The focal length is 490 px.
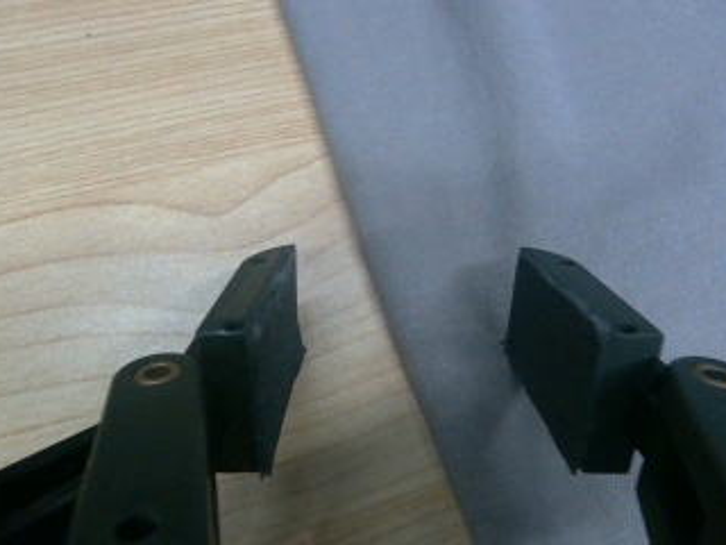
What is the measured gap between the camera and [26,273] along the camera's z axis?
115 mm

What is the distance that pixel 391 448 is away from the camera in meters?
0.102

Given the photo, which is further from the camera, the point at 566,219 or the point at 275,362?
the point at 566,219

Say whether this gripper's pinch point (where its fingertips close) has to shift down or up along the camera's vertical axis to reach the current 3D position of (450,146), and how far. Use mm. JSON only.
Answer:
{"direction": "up", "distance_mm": 41}

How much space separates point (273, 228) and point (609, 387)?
0.268ft

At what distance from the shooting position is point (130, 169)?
0.415ft

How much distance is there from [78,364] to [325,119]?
0.085m

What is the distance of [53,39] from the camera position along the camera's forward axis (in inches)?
5.63

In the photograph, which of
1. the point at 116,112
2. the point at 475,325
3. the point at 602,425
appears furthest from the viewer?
the point at 116,112

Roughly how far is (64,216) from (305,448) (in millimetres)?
82

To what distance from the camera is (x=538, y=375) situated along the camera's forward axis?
82 mm

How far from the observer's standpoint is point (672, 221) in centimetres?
12.3

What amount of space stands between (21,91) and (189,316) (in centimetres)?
8.5

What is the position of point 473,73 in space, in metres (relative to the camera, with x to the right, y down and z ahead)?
(0.031, -0.057, 0.141)

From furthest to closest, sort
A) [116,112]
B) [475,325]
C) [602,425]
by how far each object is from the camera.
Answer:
[116,112], [475,325], [602,425]

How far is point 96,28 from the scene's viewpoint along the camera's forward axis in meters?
0.145

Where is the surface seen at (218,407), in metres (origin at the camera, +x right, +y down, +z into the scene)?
(-0.021, 0.020, 0.072)

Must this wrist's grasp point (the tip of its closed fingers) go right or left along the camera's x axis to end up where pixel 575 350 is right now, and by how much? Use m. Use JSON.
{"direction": "right", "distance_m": 0.022}

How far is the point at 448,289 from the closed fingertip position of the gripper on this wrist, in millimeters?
11

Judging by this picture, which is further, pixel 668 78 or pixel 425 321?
pixel 668 78

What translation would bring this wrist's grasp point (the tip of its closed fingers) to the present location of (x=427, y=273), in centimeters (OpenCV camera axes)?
(0.6, -0.7, 0.3)

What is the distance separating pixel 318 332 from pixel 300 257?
0.062ft

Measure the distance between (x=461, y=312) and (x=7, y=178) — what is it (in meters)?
0.119

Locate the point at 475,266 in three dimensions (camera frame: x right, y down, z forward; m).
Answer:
(0.027, -0.001, 0.118)

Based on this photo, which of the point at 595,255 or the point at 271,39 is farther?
the point at 271,39

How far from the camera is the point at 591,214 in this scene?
124mm

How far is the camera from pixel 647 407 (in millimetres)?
65
